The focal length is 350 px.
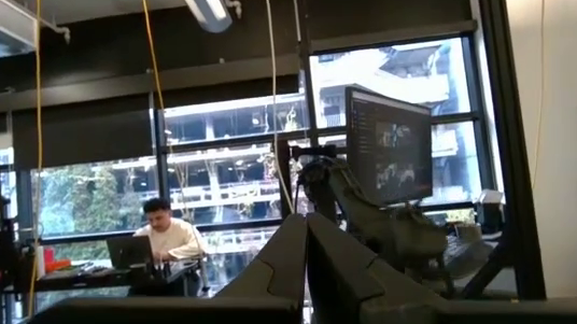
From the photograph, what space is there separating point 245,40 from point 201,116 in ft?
2.814

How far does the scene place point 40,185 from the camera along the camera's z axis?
10.882 feet

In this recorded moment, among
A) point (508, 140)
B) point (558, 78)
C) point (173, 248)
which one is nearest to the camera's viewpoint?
point (508, 140)

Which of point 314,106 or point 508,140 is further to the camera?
point 314,106

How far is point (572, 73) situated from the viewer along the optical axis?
316.6cm

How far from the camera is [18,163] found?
10.706 ft

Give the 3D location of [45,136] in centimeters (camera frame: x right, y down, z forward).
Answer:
(-242.6, -25.9, 333.2)

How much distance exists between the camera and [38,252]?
1.983 metres

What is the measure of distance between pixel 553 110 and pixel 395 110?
9.150 feet

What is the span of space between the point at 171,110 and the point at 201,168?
64.9 cm

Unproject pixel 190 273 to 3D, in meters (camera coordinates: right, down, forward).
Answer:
(-0.651, 0.738, 2.253)

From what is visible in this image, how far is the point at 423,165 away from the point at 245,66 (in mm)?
2356

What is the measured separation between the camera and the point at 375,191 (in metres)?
1.109

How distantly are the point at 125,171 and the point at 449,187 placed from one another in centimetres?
318.8

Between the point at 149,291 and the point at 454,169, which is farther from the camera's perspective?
the point at 454,169

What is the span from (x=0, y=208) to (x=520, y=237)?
392.6cm

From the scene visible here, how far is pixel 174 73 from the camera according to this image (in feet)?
10.940

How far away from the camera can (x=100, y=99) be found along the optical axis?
3.349 metres

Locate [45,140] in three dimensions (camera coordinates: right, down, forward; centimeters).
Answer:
(-242.5, -21.5, 332.9)

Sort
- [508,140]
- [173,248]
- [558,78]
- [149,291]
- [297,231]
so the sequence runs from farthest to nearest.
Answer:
[558,78] → [173,248] → [149,291] → [508,140] → [297,231]

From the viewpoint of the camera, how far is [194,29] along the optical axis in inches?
133.12

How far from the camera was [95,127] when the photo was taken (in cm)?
334.1

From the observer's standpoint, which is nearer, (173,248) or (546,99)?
(173,248)
